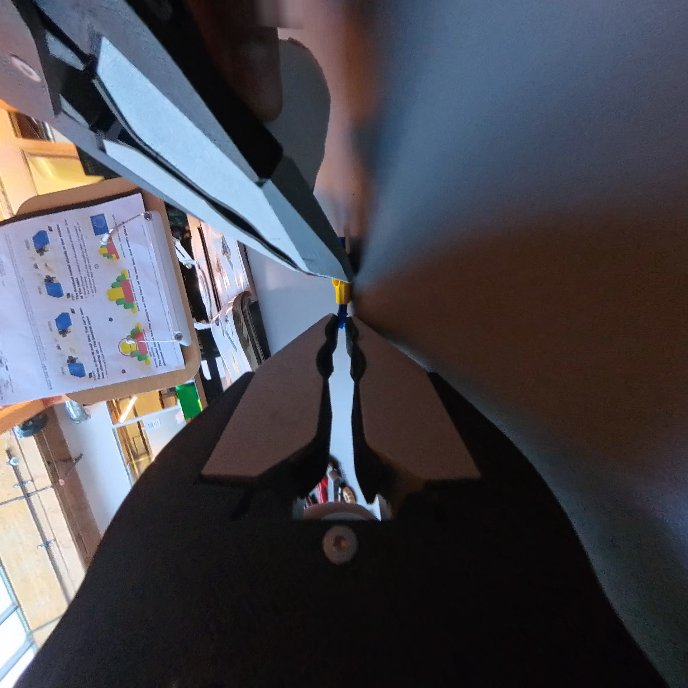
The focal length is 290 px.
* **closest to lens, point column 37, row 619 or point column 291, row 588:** point column 291, row 588
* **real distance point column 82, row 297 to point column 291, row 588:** 60.3 cm
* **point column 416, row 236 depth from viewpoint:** 10.4 cm
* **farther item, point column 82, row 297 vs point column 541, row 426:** point column 82, row 297
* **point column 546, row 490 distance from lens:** 6.2 cm
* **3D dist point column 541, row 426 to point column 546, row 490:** 2.5 cm
